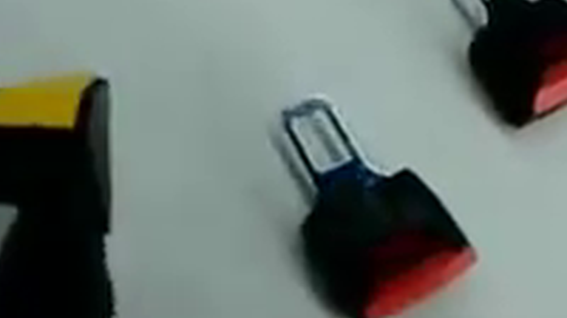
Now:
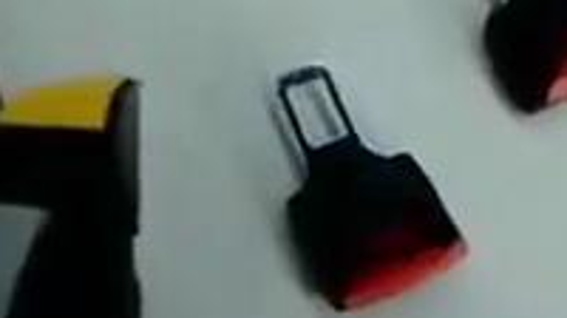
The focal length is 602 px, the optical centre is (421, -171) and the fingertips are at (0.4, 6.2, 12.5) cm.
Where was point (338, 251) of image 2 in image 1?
[353, 268]
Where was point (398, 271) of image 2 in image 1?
[413, 282]
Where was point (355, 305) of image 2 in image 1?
out of view
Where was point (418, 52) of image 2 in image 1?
[407, 79]
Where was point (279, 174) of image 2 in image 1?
[289, 200]
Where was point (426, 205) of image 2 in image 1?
[433, 218]
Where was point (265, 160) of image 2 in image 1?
[275, 188]
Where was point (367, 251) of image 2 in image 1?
[380, 266]
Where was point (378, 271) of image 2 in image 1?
[393, 284]
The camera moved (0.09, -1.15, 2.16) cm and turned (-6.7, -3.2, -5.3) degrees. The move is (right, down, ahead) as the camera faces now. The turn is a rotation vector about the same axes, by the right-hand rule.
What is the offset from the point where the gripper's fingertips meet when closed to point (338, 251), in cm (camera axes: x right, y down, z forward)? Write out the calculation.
Match in image 1: (353, 268)
Lens distortion: noticeable, but triangulation still works here
With the camera's turn undone = (353, 268) rotated by (6.7, 3.2, 5.3) degrees = (357, 160)
Disparity in y = 160 - 251 = -91 px
Pixels from centre = 160 - (-171) = 331 px
Depth = (focal length × move down - pixels from centre × move ahead) / disparity = (602 × (-1.15) - 331 × 2.16) / (-91) = (-692.3 - 714.96) / (-91) = -1407.26 / (-91) = 15.5 cm
Right of the camera ≈ -2.6 cm
Down from the camera ≈ 13.3 cm
Offset = (right, down, depth) - fingertips = (-2.6, 13.3, 15.5) - (0.4, 6.2, 12.5) = (-3.0, 7.1, 3.0) cm
Between the fingers? no
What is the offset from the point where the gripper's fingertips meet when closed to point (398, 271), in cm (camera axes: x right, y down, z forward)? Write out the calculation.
Match in image 1: (413, 282)
Lens distortion: noticeable, but triangulation still works here
With the camera's turn undone = (413, 282) rotated by (6.7, 3.2, 5.3) degrees = (410, 179)
Disparity in y = 179 - 271 = -92 px
Pixels from centre = 179 - (-171) = 350 px
Depth = (focal length × move down - pixels from centre × move ahead) / disparity = (602 × (-1.15) - 350 × 2.16) / (-92) = (-692.3 - 756) / (-92) = -1448.3 / (-92) = 15.7 cm
Right of the camera ≈ -0.8 cm
Down from the camera ≈ 14.3 cm
Offset = (right, down, depth) - fingertips = (-0.8, 14.3, 15.7) - (0.4, 6.2, 12.5) = (-1.2, 8.1, 3.2) cm
Between the fingers? no
